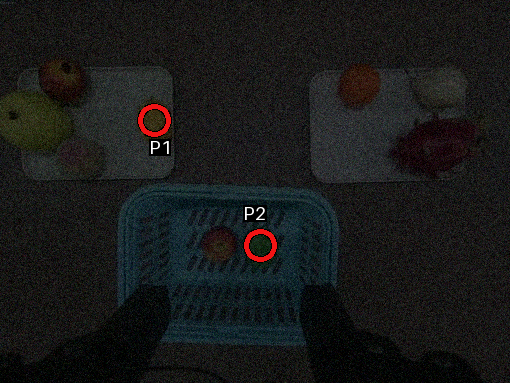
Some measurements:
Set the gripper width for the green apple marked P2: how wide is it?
The green apple marked P2: about 65 millimetres.
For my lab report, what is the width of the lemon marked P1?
Looks like 62 millimetres.
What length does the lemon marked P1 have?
89 millimetres.
